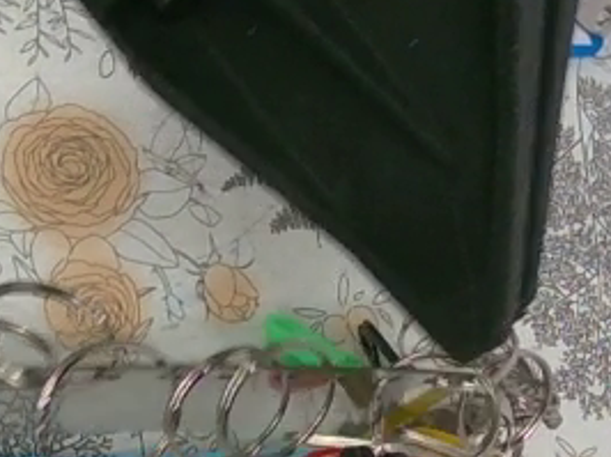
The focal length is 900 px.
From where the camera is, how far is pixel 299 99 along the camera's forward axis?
137mm

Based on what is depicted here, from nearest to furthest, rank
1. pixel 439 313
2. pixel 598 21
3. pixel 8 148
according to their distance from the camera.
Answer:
pixel 439 313 → pixel 8 148 → pixel 598 21

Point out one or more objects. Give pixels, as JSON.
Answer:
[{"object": "keyring", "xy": [240, 403]}, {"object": "keys", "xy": [414, 416]}]

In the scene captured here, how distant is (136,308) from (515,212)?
0.153 meters

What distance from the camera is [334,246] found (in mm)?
287

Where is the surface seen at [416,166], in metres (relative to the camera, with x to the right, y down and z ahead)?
(0.016, -0.009, 0.133)

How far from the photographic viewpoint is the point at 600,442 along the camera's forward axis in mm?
300

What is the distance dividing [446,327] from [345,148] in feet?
0.107

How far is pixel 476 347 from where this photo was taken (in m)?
0.143

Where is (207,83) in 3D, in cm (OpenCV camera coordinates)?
(-1.4, -2.1, 13.9)

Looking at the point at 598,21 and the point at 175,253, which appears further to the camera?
the point at 598,21

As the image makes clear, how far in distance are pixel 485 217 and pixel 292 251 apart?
0.154 m

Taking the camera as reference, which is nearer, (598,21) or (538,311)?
(538,311)

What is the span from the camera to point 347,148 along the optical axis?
137mm

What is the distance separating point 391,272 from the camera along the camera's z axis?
0.469 ft

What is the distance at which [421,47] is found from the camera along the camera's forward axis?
0.126 meters

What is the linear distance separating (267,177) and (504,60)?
1.65 inches

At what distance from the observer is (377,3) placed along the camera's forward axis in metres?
0.126
